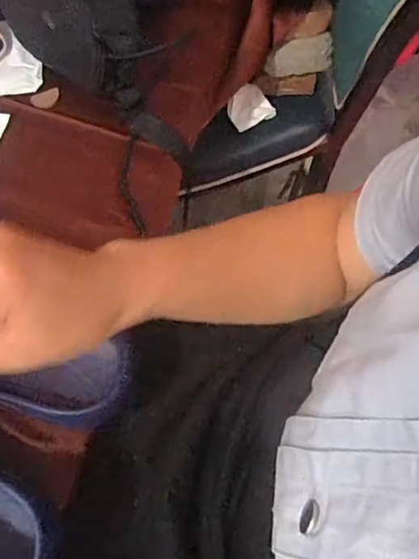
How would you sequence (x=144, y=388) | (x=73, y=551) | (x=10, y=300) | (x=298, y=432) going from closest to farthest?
(x=10, y=300) → (x=298, y=432) → (x=73, y=551) → (x=144, y=388)

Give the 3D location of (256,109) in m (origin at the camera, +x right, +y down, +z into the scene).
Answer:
(0.067, -0.250, 0.716)

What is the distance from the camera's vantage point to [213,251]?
36.1cm

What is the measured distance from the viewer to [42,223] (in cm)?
48.2

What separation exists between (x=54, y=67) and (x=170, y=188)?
0.190 meters

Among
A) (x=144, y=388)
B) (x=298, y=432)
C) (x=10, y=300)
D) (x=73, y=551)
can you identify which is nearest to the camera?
(x=10, y=300)

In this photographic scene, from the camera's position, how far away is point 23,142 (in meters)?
0.507

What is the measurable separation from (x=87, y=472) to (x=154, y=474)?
0.051 meters

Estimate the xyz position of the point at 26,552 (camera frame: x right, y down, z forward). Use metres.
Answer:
(-0.117, 0.165, 0.375)

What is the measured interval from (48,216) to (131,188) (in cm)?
8.1

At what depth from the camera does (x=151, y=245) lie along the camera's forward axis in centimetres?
33.7

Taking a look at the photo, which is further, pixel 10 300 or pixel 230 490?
pixel 230 490

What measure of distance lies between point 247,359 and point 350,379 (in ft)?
0.653

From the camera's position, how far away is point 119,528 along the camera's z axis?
433mm

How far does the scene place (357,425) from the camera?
27.3 centimetres

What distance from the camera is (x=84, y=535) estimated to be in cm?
42.6

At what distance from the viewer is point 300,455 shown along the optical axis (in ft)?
0.983

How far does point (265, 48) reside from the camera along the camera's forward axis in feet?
2.071

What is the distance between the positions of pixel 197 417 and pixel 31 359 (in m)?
0.225

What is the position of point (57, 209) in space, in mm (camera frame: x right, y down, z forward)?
(-145, -71, 487)

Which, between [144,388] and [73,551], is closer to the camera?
[73,551]

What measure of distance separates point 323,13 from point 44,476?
1.995 feet
